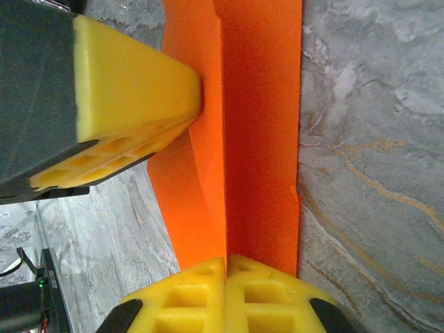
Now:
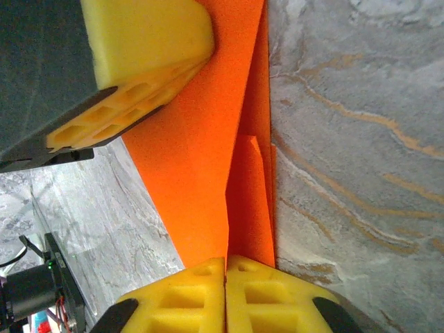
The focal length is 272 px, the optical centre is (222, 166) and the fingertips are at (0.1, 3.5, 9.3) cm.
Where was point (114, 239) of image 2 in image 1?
[119, 269]
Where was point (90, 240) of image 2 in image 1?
[91, 264]
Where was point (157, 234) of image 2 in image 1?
[167, 272]
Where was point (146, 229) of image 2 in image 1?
[156, 265]
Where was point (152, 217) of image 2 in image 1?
[166, 254]
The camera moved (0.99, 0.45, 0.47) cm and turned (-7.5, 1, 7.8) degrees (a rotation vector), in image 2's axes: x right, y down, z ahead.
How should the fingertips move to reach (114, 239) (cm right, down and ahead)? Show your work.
In image 1: (119, 269)
Lens distortion: small
Without the rotation = (119, 269) rotated by (7.5, -1, -7.8) degrees = (130, 243)
Shift in x = 130 - 114 = 16 px
Pixels from centre = 130 - 222 = -92 px
Depth = (focal length * move right - pixels from centre * move ahead) / shift = (272 * 0.99 - (-92) * 0.47) / 16 = (269.28 - (-43.24)) / 16 = 312.52 / 16 = 19.5 cm
Right of the camera = (x - centre x) * depth / focal length = (114 - 222) * 19.5 / 272 = -7.7 cm
Down from the camera = (y - centre y) * depth / focal length = (239 - 166) * 19.5 / 272 = 5.2 cm
From the fingertips = (right, down, depth) - fingertips = (-7.7, 5.2, 19.5) - (0.1, 3.5, 9.3) = (-7.8, 1.7, 10.2) cm
Would closing now pinch that exact spot? no
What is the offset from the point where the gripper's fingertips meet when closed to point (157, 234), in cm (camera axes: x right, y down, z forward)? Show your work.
In image 1: (167, 272)
Lens distortion: small
Without the rotation = (167, 272) rotated by (7.5, -1, -7.8) degrees = (176, 240)
Shift in x = 176 - 157 = 19 px
Pixels from centre = 176 - 222 = -46 px
Depth = (focal length * move right - pixels from centre * move ahead) / shift = (272 * 0.99 - (-46) * 0.47) / 19 = (269.28 - (-21.62)) / 19 = 290.9 / 19 = 15.3 cm
Right of the camera = (x - centre x) * depth / focal length = (157 - 222) * 15.3 / 272 = -3.7 cm
Down from the camera = (y - centre y) * depth / focal length = (234 - 166) * 15.3 / 272 = 3.8 cm
From the fingertips = (right, down, depth) - fingertips = (-3.7, 3.8, 15.3) - (0.1, 3.5, 9.3) = (-3.8, 0.3, 6.0) cm
Would closing now pinch that exact spot? no
